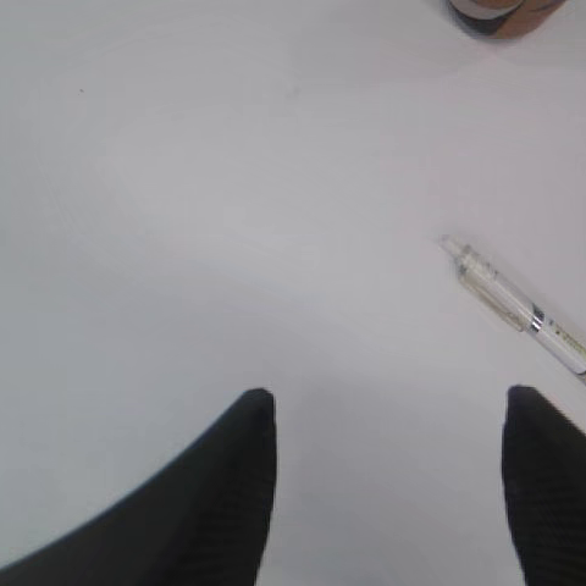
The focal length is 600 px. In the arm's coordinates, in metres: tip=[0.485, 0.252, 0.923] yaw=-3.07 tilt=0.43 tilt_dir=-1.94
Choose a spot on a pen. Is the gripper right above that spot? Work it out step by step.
Pen: pixel (479, 275)
Going straight down, the gripper lands at: (319, 347)
Gap right in the picture ≈ 0.074 m
Gap up in the picture ≈ 0.035 m
Picture right, in the arm's axes = (cos(yaw), sin(yaw)) = (cos(-3.07), sin(-3.07)) = (-0.997, -0.072)
Picture up, in the arm's axes = (-sin(yaw), cos(yaw)) = (0.072, -0.997)
Move = gap right × picture right + gap up × picture up = 0.074 × (-0.997, -0.072) + 0.035 × (0.072, -0.997) = (-0.071, -0.040) m
Goal = tip + move = (0.485, 0.252) + (-0.071, -0.040) = (0.414, 0.212) m
Length of the move = √((-0.071)² + (-0.040)²) = 0.081 m
Lined up (within 0.02 m)? 0.081 ≥ 0.02, so no
